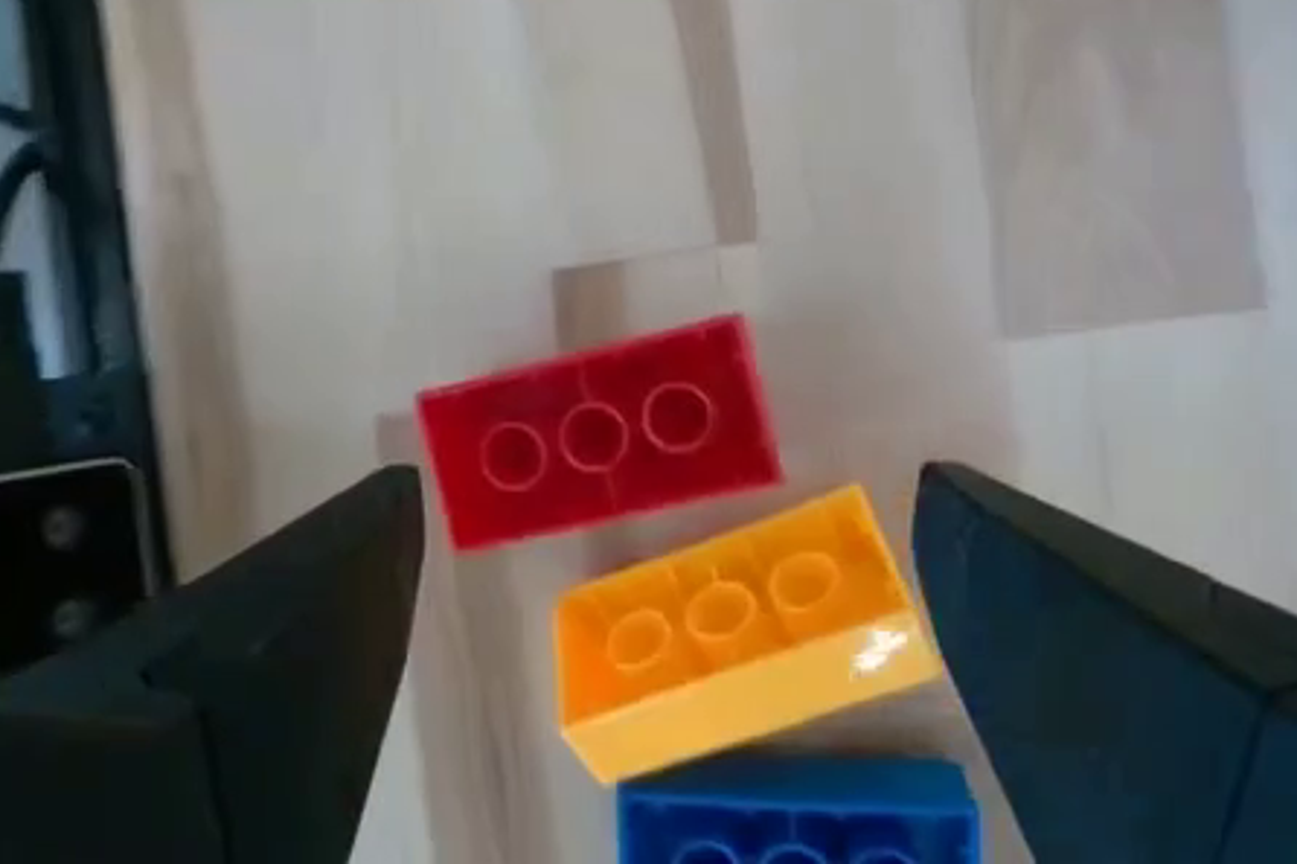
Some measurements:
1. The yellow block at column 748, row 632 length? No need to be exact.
I'd say 7 centimetres.
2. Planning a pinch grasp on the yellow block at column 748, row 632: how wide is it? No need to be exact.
About 4 centimetres.
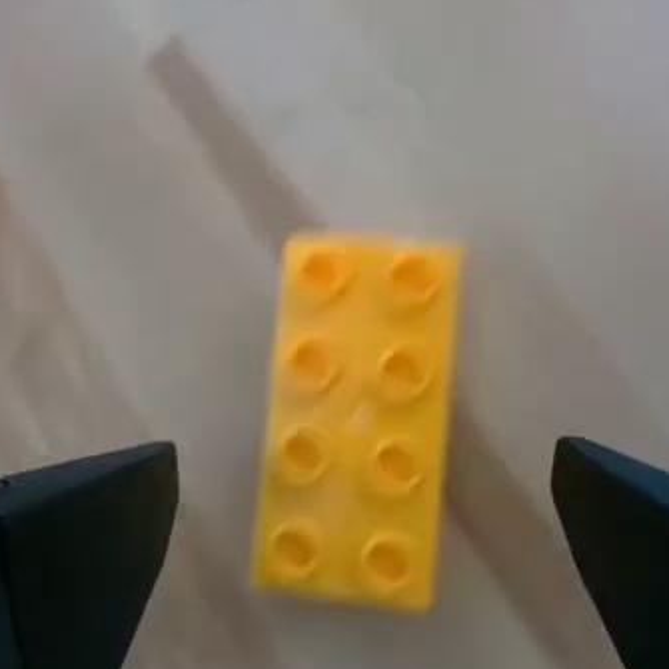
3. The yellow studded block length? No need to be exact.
I'd say 6 centimetres.
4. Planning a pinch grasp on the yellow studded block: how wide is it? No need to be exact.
About 3 centimetres.
